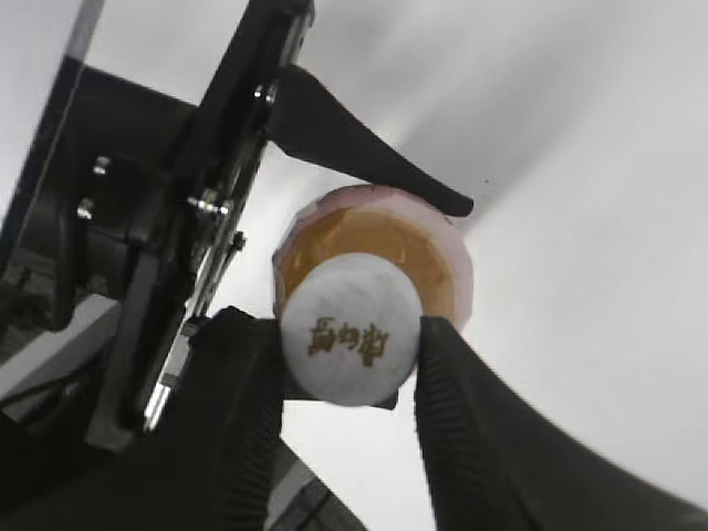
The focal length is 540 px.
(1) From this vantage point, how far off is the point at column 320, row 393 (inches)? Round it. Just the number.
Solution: 4
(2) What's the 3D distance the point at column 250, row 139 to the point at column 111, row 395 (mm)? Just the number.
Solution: 91
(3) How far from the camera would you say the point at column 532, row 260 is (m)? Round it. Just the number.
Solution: 0.32
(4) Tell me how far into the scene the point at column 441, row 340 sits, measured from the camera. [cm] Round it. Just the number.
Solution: 10
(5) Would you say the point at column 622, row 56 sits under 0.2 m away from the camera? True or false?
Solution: False.
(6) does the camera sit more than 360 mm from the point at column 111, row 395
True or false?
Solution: False.
